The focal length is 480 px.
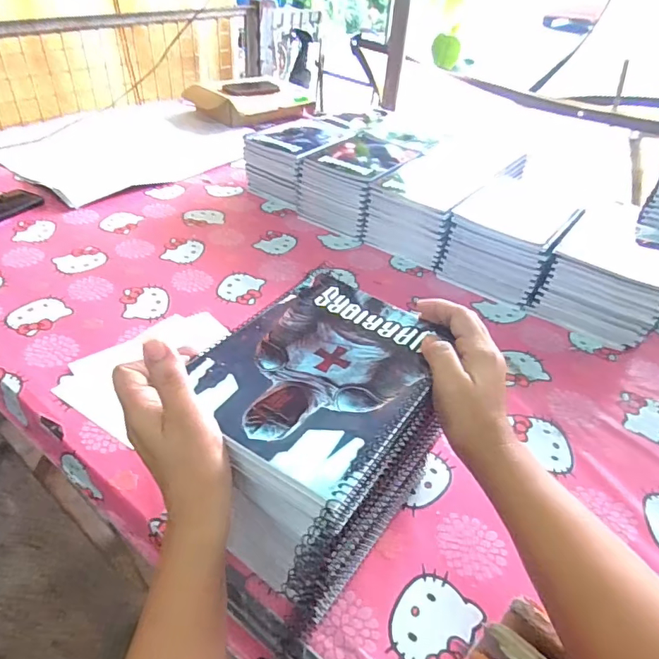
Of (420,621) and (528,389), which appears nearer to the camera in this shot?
(420,621)

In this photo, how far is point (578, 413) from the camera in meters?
0.613

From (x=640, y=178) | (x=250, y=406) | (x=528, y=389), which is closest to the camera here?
(x=250, y=406)

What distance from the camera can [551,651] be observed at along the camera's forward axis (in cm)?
30.7

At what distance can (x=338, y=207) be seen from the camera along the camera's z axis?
3.043ft

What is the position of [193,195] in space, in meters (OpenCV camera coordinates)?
(-0.291, -0.286, 1.028)

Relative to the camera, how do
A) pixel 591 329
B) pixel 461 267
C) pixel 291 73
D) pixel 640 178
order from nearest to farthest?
pixel 591 329, pixel 461 267, pixel 640 178, pixel 291 73

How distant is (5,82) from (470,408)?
1.463m

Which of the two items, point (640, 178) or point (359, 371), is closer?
point (359, 371)

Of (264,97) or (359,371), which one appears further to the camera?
(264,97)

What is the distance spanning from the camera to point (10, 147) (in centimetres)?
114.6

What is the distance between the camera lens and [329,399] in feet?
1.098

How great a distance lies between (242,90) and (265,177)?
22.73 inches

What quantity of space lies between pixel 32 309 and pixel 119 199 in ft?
1.240

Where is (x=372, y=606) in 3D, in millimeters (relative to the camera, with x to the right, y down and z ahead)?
(38, 241, 418)

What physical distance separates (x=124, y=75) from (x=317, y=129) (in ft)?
2.606

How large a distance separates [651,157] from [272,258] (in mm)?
1424

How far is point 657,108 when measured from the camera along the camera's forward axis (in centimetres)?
155.5

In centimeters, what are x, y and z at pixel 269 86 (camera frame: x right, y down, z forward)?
(-18.5, -75.2, 149.1)

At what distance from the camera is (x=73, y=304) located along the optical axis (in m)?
0.711

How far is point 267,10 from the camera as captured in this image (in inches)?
69.59

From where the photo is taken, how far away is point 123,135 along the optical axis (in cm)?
128.2

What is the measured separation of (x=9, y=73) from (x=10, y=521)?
4.062 ft
